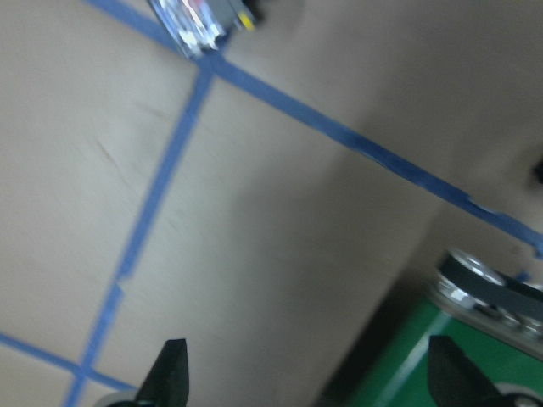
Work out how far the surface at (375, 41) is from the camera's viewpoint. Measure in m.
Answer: about 0.222 metres
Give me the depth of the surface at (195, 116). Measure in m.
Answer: about 0.235 metres
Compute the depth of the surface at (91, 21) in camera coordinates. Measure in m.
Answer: about 0.219 metres
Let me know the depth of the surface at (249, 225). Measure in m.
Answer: about 0.257 metres
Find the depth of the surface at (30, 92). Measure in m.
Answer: about 0.231 metres
